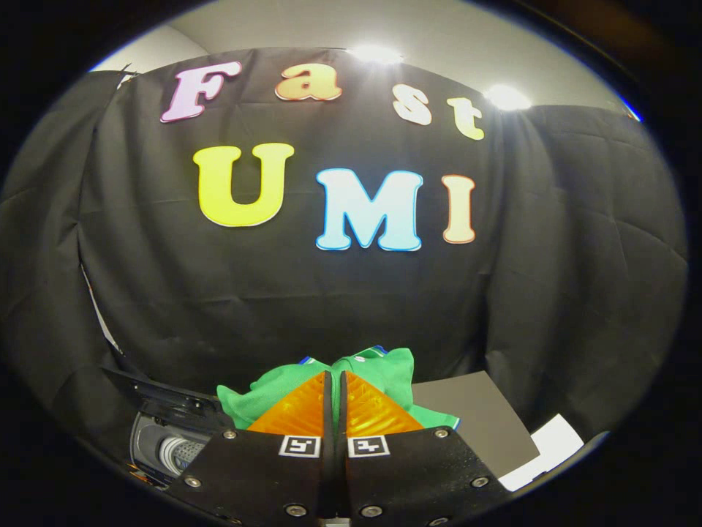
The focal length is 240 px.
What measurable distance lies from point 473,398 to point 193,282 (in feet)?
2.795

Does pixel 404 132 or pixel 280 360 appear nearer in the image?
pixel 404 132

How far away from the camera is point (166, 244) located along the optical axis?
0.598 meters

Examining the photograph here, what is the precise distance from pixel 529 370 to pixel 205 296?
1.328 metres

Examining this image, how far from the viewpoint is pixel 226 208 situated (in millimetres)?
668

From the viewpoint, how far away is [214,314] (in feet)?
2.375

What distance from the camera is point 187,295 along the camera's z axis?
667 millimetres

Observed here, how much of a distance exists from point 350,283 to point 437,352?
24.07 inches

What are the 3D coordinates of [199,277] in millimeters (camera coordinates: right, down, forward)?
(-498, 46, 679)

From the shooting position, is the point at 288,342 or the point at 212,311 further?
the point at 288,342

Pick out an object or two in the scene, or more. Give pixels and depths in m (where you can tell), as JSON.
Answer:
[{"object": "green garment", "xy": [379, 369], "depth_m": 0.149}, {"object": "washing machine", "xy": [171, 439]}, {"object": "grey desk", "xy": [489, 424], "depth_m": 0.257}]

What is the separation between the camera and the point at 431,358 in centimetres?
102.2

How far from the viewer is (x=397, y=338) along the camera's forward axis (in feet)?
3.048

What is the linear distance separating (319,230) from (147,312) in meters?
0.700

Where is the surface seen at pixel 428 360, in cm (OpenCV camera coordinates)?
(38.0, 52.8, 102.1)

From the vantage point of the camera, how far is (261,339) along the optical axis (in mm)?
804

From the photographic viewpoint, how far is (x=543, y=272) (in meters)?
0.714
